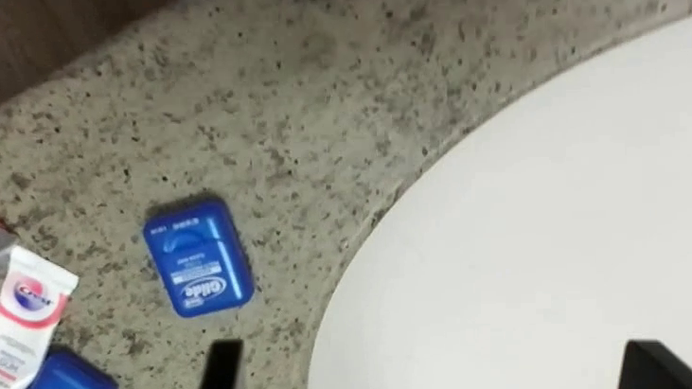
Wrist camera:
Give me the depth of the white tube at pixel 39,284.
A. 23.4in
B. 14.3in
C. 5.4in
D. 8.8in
B
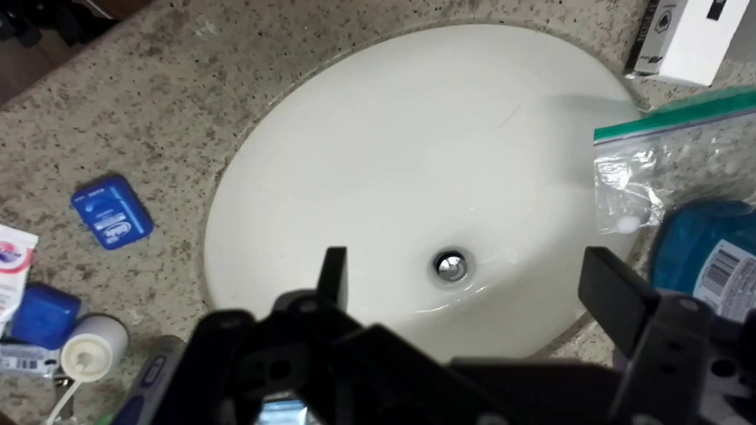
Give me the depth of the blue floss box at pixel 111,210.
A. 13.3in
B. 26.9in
A
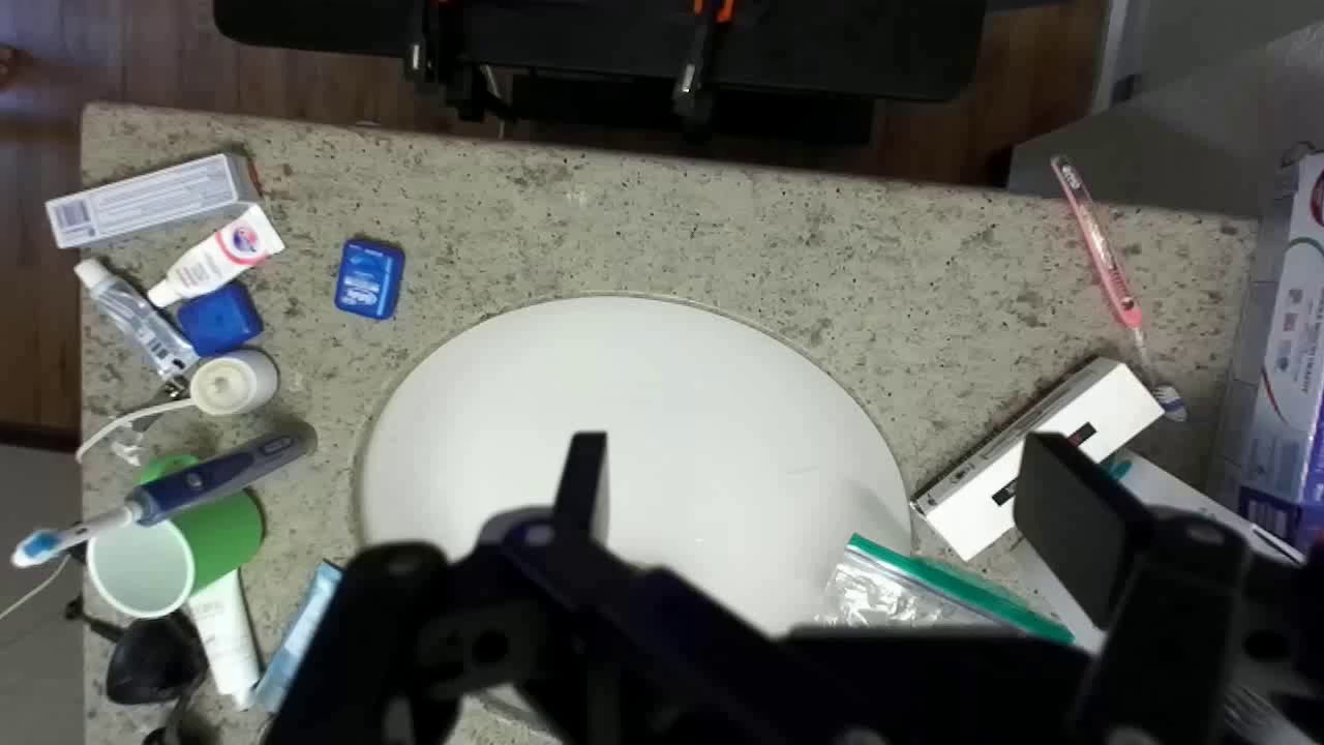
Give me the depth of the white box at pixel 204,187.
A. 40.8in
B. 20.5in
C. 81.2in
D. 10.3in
B
